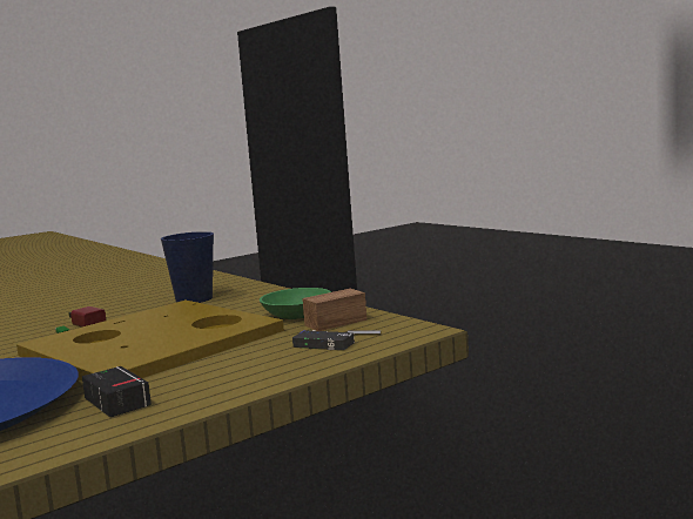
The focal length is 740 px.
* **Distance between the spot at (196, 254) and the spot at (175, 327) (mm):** 161 millimeters
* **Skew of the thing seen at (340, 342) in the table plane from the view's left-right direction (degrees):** 25 deg
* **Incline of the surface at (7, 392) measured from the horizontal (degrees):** 0 deg
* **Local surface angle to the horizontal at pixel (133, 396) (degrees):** 90 deg
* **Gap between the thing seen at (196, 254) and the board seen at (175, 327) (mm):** 28 millimeters
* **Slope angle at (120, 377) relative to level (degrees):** 0 deg
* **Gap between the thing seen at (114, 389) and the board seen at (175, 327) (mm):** 6 millimeters
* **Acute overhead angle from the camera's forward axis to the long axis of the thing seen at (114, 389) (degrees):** 36 deg
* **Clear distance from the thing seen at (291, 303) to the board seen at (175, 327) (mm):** 14 millimeters
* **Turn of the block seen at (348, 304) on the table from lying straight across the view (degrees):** 30 deg
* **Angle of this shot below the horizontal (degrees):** 11 deg
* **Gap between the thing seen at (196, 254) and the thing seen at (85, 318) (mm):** 99 millimeters
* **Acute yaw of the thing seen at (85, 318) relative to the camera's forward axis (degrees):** 46 deg
